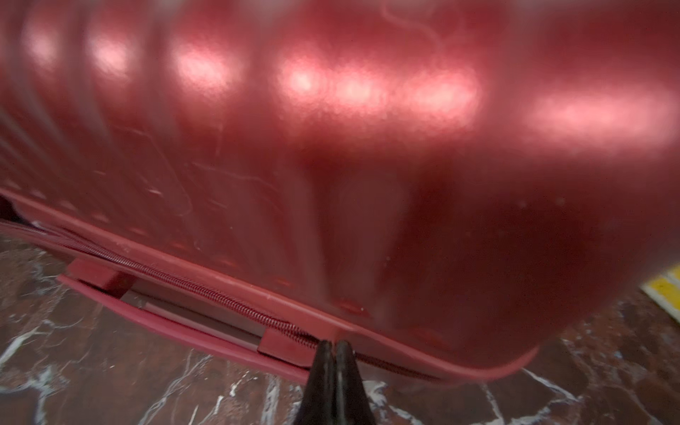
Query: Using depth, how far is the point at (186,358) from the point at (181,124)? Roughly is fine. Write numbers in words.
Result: ten inches
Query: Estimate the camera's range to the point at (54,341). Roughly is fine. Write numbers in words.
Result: ten inches
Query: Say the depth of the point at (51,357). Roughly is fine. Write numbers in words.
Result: ten inches
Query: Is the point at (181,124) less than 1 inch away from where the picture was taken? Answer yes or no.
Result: no
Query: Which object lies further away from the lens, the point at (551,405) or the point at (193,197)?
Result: the point at (551,405)
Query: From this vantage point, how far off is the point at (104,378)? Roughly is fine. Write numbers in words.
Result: nine inches
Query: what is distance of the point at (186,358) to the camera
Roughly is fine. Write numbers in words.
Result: nine inches
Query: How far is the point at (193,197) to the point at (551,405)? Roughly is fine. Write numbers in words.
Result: twelve inches
